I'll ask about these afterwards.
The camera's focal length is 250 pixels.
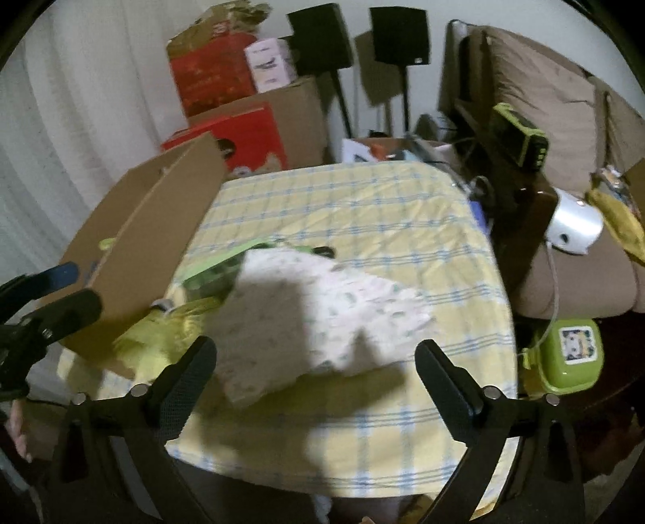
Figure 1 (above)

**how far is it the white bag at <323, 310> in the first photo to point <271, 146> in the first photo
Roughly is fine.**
54 cm

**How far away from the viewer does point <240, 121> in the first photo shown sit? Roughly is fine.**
51 cm

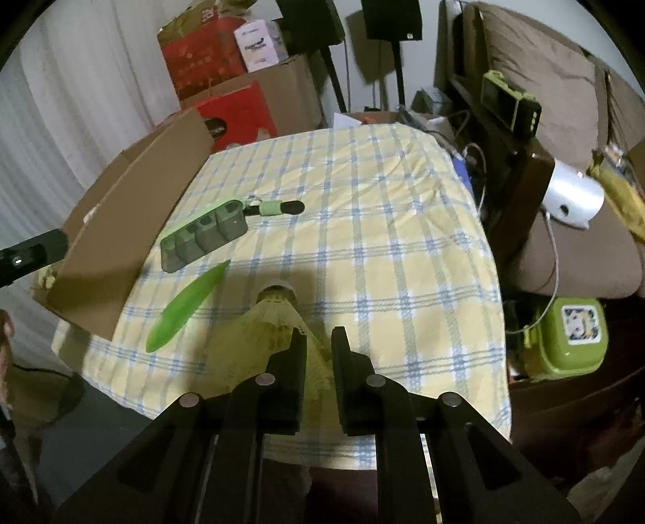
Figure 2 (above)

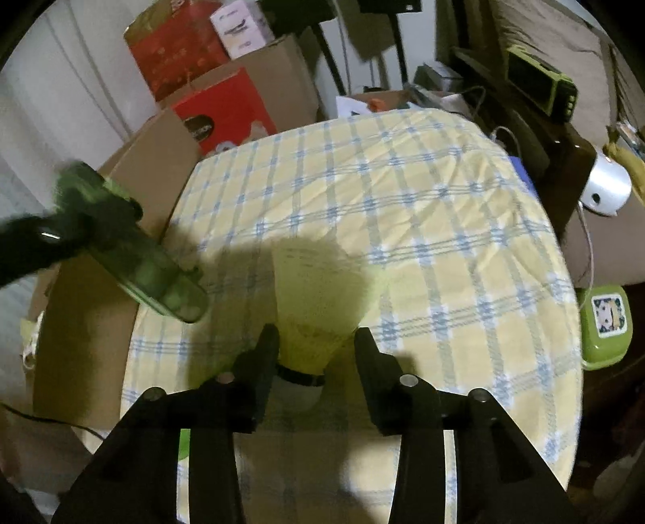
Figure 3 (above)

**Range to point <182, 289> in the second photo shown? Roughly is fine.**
21 cm

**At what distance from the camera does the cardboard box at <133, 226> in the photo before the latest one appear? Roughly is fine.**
23 cm

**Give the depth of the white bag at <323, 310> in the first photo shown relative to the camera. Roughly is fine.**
19 cm

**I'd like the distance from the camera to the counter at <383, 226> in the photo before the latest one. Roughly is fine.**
20 cm

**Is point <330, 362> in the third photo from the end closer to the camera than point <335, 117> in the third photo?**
Yep

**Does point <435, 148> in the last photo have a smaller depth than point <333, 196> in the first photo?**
Yep

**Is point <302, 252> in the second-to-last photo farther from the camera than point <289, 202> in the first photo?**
Nope

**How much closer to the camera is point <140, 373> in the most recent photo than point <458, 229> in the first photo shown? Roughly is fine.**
7 cm

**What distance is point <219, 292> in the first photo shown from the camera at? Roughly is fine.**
22 cm

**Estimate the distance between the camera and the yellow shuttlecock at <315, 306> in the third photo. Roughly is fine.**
10 cm

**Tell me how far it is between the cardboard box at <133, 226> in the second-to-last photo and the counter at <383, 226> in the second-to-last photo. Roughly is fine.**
27 cm

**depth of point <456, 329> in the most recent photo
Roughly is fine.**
12 cm

